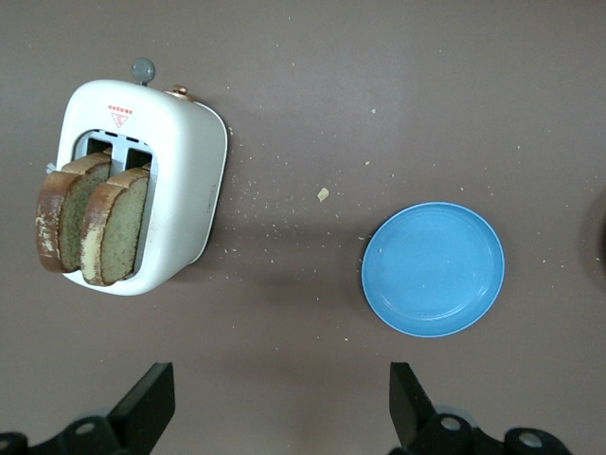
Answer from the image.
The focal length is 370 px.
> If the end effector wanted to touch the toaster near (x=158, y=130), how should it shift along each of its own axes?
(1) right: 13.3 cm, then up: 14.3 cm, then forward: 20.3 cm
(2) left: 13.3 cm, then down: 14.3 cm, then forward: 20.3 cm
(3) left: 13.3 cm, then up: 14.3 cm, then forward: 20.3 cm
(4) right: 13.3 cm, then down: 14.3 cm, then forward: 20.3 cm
3
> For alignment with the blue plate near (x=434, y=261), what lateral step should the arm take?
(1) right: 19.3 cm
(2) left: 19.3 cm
1
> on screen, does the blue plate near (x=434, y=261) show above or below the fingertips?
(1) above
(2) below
1
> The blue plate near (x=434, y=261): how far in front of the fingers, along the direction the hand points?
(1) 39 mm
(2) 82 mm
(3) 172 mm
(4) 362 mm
4
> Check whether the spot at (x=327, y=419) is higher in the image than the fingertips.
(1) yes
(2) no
2
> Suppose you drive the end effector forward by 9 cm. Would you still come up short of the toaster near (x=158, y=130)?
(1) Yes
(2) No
1
